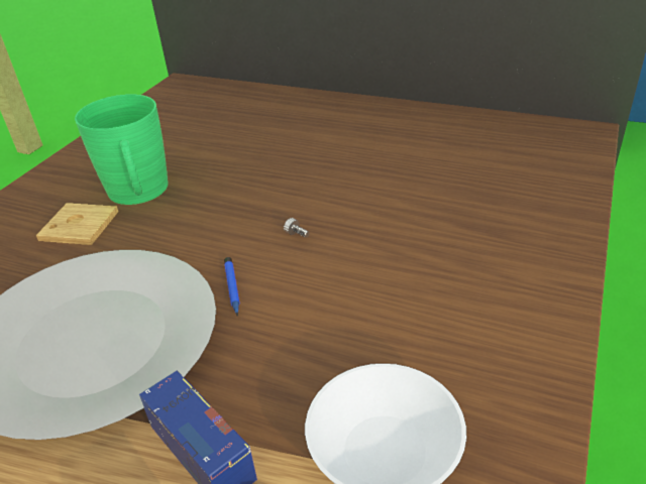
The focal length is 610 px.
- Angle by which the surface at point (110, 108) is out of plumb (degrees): 2 degrees
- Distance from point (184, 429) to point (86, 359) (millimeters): 172 mm
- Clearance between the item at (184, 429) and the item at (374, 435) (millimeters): 42 mm
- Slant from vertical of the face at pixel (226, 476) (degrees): 0 degrees
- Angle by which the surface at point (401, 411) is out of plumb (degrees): 54 degrees
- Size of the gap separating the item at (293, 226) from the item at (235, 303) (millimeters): 73 mm
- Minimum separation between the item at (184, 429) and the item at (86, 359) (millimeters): 8 mm
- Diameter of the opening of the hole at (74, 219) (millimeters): 21 mm
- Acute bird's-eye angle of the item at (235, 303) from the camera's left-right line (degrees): 77 degrees
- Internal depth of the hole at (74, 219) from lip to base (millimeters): 5 mm
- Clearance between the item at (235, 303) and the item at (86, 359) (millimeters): 20 mm
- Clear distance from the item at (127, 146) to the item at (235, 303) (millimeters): 159 mm
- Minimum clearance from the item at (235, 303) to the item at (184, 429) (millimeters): 109 mm
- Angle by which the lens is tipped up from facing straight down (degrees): 53 degrees
